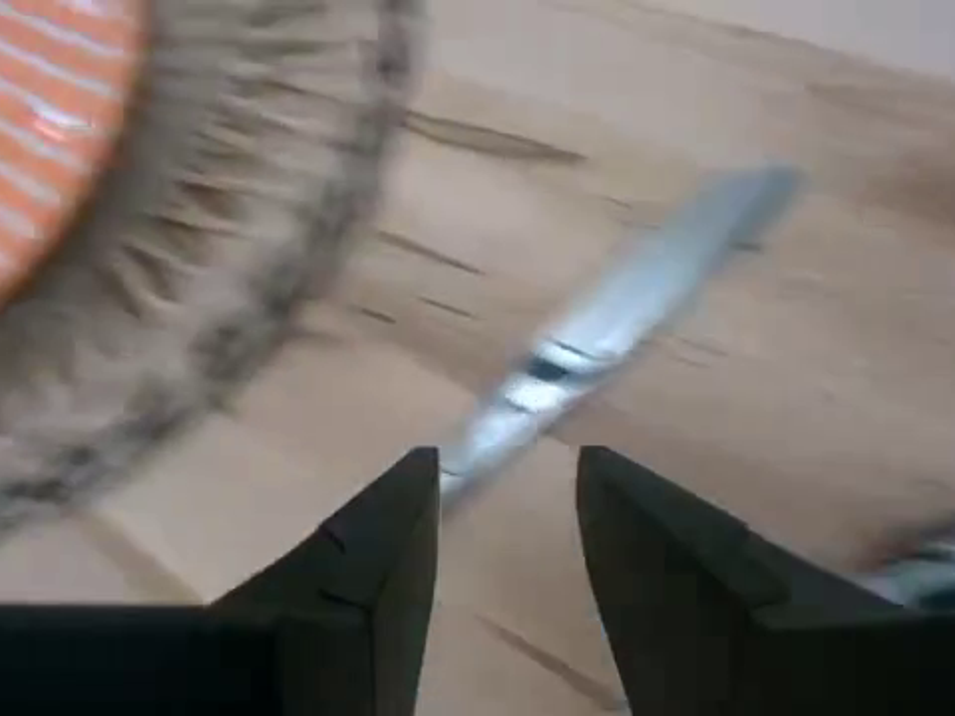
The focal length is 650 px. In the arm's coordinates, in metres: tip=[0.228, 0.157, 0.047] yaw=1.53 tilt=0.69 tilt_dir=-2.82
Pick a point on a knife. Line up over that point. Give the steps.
Knife: pixel (613, 317)
Where the gripper would land: (551, 491)
Error right in the picture ~ 0.017 m
Error up in the picture ~ 0.043 m
Picture right, in the arm's axes = (cos(yaw), sin(yaw)) = (cos(1.53), sin(1.53)) = (0.041, 0.999)
Picture up, in the arm's axes = (-sin(yaw), cos(yaw)) = (-0.999, 0.041)
Move = error right * picture right + error up * picture up = 0.017 * (0.041, 0.999) + 0.043 * (-0.999, 0.041) = (-0.042, 0.019) m
New position = tip + move = (0.228, 0.157) + (-0.042, 0.019) = (0.186, 0.176) m
Length of the move = sqrt((-0.042)**2 + 0.019**2) = 0.046 m
Already lined up (within 0.02 m)? 0.046 >= 0.02, so no
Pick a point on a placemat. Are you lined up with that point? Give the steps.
Placemat: pixel (184, 341)
Where the gripper would land: (551, 491)
Error right in the picture ~ -0.105 m
Error up in the picture ~ 0.046 m
Picture right, in the arm's axes = (cos(yaw), sin(yaw)) = (cos(1.53), sin(1.53)) = (0.041, 0.999)
Picture up, in the arm's axes = (-sin(yaw), cos(yaw)) = (-0.999, 0.041)
Move = error right * picture right + error up * picture up = -0.105 * (0.041, 0.999) + 0.046 * (-0.999, 0.041) = (-0.050, -0.103) m
New position = tip + move = (0.228, 0.157) + (-0.050, -0.103) = (0.178, 0.054) m
Length of the move = sqrt((-0.050)**2 + (-0.103)**2) = 0.114 m
Lined up (within 0.02 m)? 0.114 >= 0.02, so no
